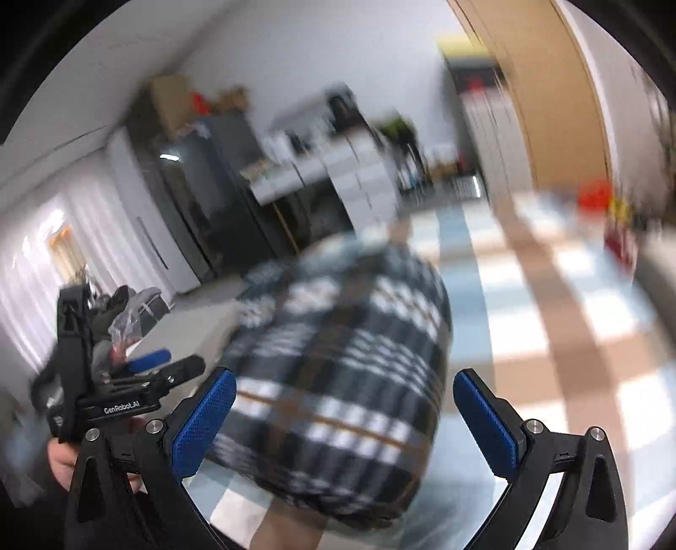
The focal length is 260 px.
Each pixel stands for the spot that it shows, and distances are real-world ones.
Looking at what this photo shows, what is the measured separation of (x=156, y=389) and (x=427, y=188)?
1288 mm

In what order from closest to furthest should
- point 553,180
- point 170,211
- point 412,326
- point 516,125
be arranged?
1. point 412,326
2. point 516,125
3. point 553,180
4. point 170,211

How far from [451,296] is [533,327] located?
0.127 meters

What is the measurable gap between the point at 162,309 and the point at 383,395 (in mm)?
1863

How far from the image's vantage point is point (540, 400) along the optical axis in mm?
165

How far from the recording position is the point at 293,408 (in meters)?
0.148

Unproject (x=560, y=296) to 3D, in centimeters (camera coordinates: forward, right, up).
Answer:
(24.5, 26.9, -0.5)

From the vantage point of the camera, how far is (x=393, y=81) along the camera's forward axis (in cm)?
131.0

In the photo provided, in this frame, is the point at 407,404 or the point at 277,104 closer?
the point at 407,404

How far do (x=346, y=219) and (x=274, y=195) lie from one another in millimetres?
513

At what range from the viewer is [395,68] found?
1240mm

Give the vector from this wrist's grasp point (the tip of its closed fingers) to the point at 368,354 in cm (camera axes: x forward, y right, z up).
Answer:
(4.2, 1.5, -0.5)

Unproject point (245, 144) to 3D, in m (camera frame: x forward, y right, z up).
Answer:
(1.788, -0.806, 1.199)

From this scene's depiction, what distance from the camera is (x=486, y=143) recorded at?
1.013 metres

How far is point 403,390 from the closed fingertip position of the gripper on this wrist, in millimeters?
54

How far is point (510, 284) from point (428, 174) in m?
1.077

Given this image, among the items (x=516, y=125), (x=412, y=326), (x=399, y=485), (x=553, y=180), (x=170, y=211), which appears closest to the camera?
(x=399, y=485)

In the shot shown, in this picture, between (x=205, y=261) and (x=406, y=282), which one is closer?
(x=406, y=282)

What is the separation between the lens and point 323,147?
1.378 meters

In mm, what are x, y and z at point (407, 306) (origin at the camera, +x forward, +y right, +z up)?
(206, 51, -11)

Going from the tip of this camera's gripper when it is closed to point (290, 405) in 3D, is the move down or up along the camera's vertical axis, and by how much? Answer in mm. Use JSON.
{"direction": "down", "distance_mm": 34}

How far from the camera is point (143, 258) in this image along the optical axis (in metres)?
2.426

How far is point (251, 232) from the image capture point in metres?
1.886

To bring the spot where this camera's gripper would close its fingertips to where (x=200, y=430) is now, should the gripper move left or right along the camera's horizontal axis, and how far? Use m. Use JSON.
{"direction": "left", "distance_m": 0.050}

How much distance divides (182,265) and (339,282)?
9.571 feet

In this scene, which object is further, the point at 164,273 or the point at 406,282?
the point at 164,273

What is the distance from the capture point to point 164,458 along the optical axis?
4.7cm
